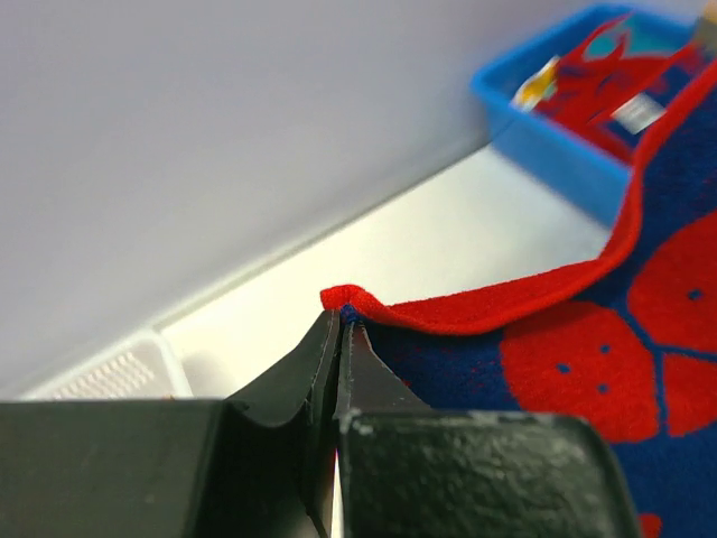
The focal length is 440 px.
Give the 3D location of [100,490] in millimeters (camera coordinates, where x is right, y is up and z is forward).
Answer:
(-17, -15, 29)

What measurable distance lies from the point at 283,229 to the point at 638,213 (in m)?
0.591

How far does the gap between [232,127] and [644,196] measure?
48.0cm

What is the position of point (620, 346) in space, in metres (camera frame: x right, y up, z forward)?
(0.098, -0.027, 0.162)

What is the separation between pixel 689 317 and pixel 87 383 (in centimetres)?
61.3

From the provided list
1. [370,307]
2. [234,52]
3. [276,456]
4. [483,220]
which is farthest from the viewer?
[483,220]

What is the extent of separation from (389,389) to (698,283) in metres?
0.140

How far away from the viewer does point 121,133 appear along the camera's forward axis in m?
0.480

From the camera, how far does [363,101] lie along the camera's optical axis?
604 millimetres

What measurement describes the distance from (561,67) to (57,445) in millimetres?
783

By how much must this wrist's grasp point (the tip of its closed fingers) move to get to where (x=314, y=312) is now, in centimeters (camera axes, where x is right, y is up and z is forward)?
(-5.4, -3.6, 46.9)

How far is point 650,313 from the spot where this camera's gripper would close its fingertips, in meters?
0.116

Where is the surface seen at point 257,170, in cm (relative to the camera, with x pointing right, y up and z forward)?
(-13.5, 14.1, 60.1)

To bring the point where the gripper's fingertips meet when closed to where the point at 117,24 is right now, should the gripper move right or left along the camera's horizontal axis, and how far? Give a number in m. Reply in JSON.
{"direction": "left", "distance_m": 0.218}

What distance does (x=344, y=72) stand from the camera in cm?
55.7

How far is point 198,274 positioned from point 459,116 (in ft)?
1.606

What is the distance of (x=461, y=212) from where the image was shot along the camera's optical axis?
668 mm

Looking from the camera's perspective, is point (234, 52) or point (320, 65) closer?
point (234, 52)

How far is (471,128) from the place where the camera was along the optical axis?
751 millimetres

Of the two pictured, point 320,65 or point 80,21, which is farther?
point 320,65

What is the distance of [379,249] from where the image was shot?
0.658 m

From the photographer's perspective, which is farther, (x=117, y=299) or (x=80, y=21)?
(x=117, y=299)

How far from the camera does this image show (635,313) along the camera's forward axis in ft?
0.543

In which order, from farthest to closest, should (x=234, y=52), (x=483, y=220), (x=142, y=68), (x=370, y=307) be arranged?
(x=483, y=220), (x=234, y=52), (x=142, y=68), (x=370, y=307)

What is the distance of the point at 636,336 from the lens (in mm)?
163

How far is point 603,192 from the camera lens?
1.848 ft

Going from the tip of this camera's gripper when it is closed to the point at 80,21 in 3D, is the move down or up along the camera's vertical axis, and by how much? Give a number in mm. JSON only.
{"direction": "up", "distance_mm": 244}
